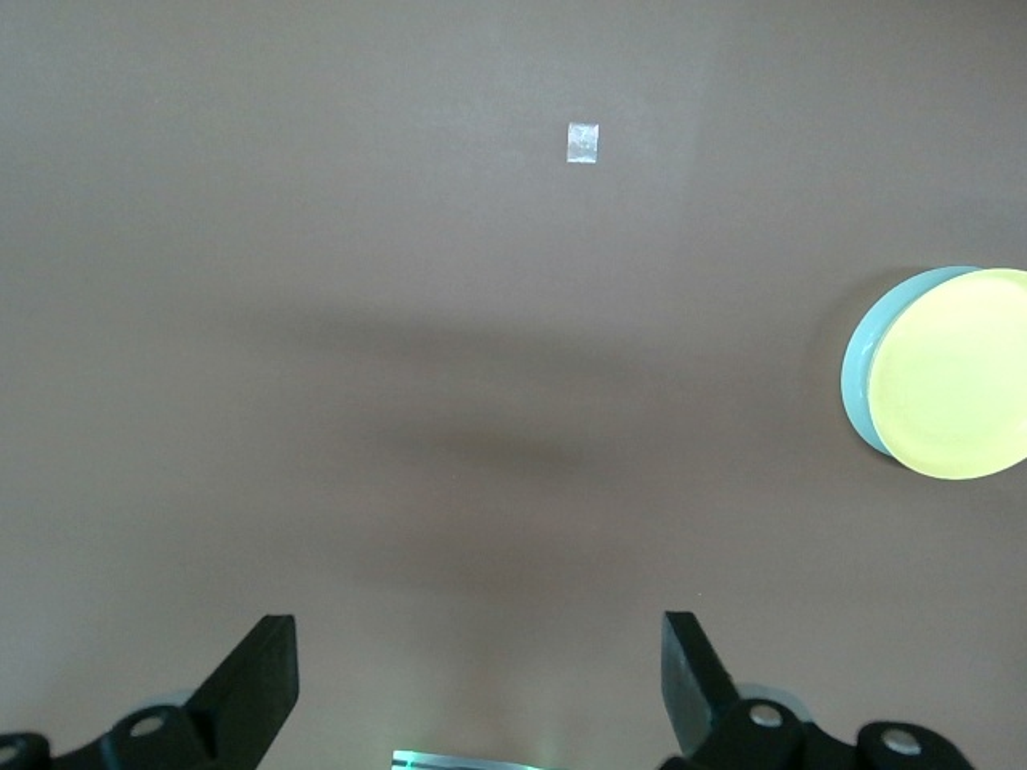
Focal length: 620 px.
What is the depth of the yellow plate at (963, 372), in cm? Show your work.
Physical size ≈ 16.8 cm
Edges: (947, 281), (947, 477)
Size in pixels = 477 - 281 = 196 px
Distance = focal length × physical size / size in pixels = 620 × 16.8 / 196 = 53.1 cm
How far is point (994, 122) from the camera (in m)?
0.495
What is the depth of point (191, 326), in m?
0.538
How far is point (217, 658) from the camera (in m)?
0.639
